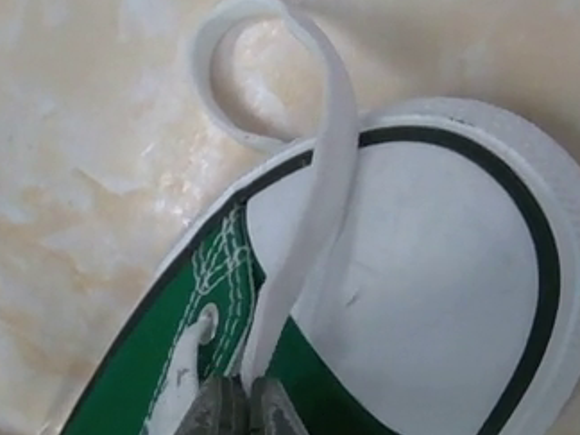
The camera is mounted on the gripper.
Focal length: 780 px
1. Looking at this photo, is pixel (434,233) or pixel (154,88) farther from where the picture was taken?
Pixel (154,88).
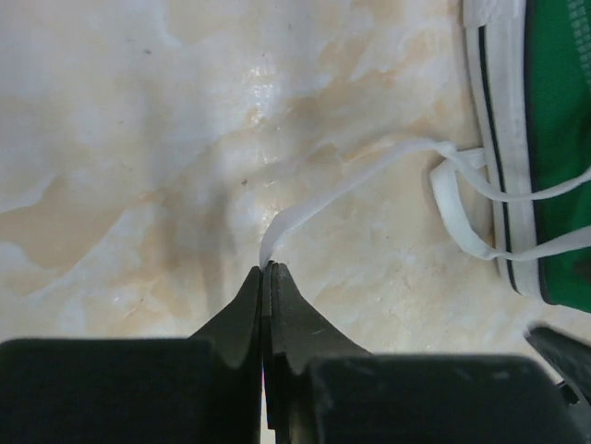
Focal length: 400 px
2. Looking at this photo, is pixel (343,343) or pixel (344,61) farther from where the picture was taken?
Pixel (344,61).
